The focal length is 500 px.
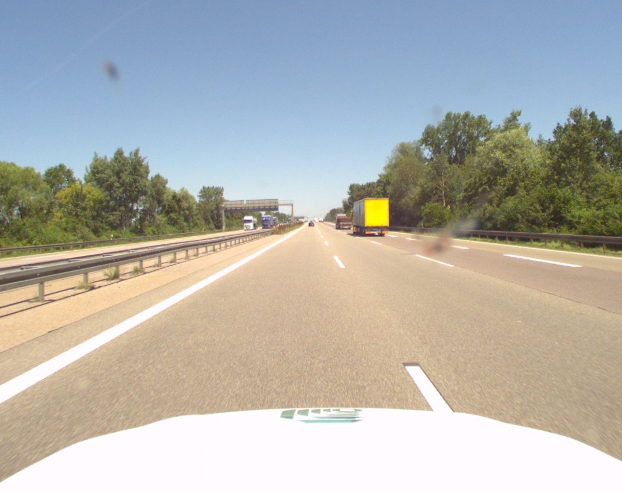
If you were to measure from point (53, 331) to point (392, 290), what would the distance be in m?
6.73

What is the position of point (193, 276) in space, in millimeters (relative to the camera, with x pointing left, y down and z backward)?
(3484, 877, -14956)

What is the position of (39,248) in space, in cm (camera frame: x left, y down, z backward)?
(2455, 19, -4575)

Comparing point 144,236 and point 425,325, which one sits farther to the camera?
point 144,236

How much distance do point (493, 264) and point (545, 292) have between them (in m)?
7.17

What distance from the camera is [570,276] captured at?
13447 mm

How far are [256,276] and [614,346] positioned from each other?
1012cm

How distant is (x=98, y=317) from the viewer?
834 cm

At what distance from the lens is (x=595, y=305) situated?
29.2 feet

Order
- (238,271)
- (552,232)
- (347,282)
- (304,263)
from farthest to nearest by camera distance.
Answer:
(552,232), (304,263), (238,271), (347,282)

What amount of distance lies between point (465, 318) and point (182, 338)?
4266 millimetres

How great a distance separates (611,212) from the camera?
25.4m

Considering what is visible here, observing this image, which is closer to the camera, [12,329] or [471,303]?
[12,329]

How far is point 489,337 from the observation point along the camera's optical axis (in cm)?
656

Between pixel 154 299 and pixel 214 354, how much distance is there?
16.4 feet

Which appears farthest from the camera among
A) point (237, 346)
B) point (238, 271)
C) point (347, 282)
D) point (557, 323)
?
point (238, 271)

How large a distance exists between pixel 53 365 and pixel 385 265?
43.9ft

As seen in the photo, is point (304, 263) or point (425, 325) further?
point (304, 263)

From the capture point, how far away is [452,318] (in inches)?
308

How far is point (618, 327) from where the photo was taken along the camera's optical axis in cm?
708

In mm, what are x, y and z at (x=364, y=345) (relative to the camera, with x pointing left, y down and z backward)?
(-663, 1201, -6257)

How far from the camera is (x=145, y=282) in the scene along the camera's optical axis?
44.8ft

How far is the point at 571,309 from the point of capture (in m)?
8.57
